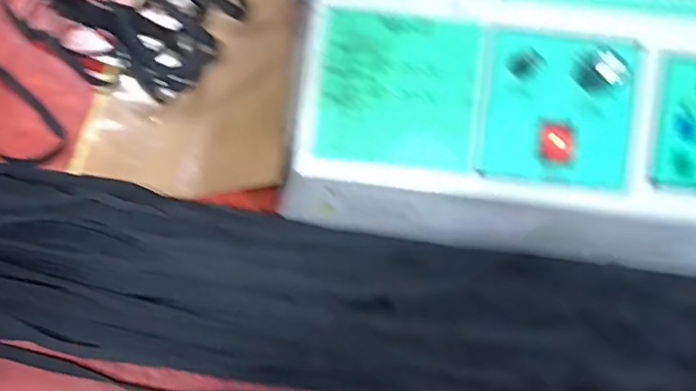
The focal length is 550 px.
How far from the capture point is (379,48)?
0.42 meters

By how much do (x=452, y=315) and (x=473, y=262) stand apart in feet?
0.15

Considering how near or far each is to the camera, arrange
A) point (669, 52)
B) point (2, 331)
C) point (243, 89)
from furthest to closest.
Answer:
point (243, 89), point (669, 52), point (2, 331)

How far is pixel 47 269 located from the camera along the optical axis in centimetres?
40.3

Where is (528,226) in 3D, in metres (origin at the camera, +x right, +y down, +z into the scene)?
(0.132, 0.026, 0.458)

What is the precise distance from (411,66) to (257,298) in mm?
212

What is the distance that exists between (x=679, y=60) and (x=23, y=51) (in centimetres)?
57.0

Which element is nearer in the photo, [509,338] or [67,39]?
[509,338]

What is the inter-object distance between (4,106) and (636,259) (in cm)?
59.7

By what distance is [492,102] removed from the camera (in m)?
0.43

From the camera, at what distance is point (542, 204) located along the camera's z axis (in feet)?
1.44

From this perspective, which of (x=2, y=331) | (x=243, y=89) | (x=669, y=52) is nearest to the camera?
(x=2, y=331)

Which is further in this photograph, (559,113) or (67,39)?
(67,39)

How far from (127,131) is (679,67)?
0.45 m

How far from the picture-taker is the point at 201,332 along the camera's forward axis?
0.43 metres

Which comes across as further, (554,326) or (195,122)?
(195,122)

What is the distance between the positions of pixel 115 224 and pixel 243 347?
14.8cm

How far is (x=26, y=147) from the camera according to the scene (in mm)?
484

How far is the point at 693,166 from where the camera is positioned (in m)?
0.46

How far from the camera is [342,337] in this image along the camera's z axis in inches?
17.44

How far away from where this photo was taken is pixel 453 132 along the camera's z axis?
1.394 ft

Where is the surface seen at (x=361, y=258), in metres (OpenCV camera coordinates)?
(0.008, 0.053, 0.463)

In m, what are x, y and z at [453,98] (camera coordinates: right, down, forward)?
(0.071, -0.069, 0.428)
